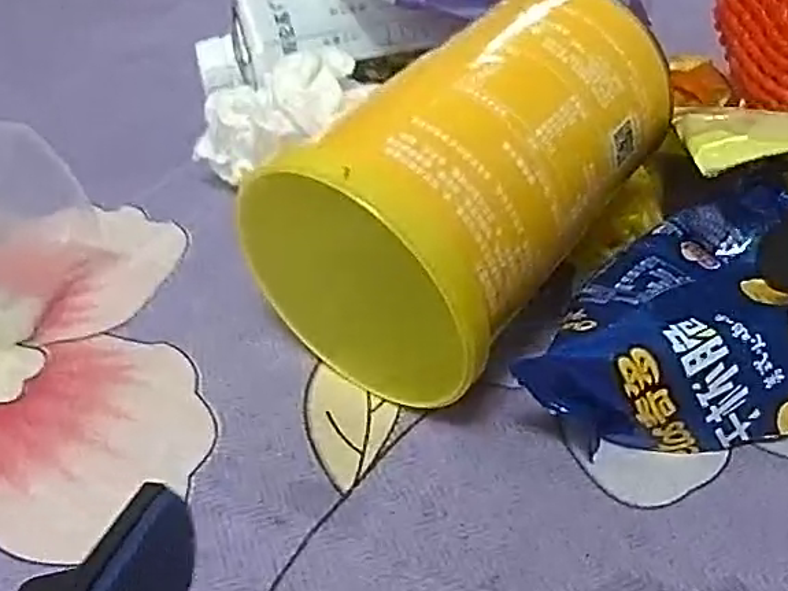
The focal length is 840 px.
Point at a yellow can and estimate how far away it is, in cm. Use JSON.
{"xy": [398, 236], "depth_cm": 16.6}
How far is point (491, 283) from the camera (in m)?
0.18
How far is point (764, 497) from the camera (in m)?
0.19
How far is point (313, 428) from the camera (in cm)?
19.9
